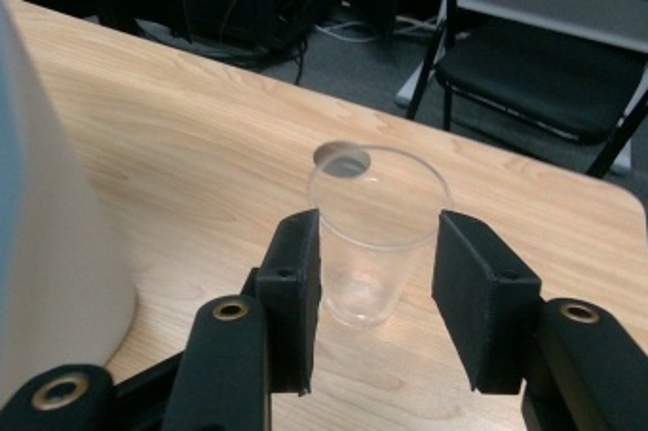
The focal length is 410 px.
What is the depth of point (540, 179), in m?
0.360
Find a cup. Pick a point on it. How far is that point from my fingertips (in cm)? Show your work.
Where the fingertips would meet: pixel (370, 251), depth ≈ 11.2 cm
Cup: pixel (367, 285), depth ≈ 20.7 cm
Ahead = object depth − fingertip depth = 20.7 − 11.2 = 9.5 cm
Right of the fingertips ≈ 0.6 cm
Down from the fingertips ≈ 2.3 cm
Distance = √(ahead² + right² + down²) = √(9.5² + 0.6² + 2.3²) = 9.8 cm
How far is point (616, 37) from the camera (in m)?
1.454
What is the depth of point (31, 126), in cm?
13.4
